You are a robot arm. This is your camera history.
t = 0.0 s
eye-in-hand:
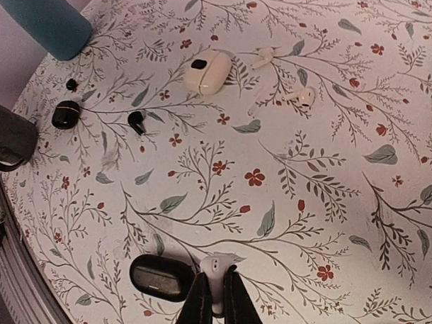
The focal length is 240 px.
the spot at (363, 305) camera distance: 152 mm
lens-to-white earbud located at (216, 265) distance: 90 mm
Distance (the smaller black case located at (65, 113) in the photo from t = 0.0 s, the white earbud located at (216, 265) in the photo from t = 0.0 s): 325 mm
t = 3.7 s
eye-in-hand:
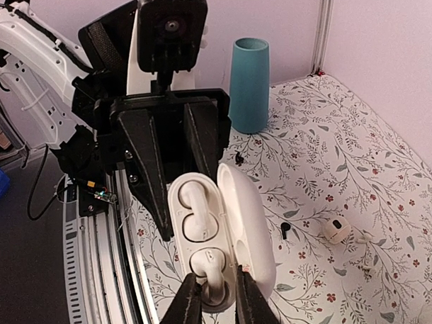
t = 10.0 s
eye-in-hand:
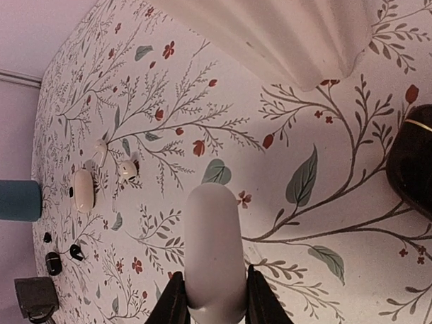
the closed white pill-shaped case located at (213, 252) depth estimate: 83 mm
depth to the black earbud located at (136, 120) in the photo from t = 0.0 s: 264 mm
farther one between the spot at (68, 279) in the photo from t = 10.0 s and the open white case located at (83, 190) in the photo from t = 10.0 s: the spot at (68, 279) in the photo from t = 10.0 s
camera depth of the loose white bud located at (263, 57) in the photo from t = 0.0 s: 240 mm
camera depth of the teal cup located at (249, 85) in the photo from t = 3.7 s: 476 mm
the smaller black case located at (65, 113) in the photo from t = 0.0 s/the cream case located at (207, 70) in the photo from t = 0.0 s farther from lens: the smaller black case
